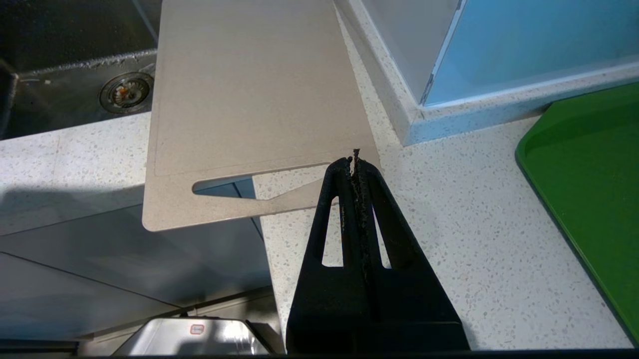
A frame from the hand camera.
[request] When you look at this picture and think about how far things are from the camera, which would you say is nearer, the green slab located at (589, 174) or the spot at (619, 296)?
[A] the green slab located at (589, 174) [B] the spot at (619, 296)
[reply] B
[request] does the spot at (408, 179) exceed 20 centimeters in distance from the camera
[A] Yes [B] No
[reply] A
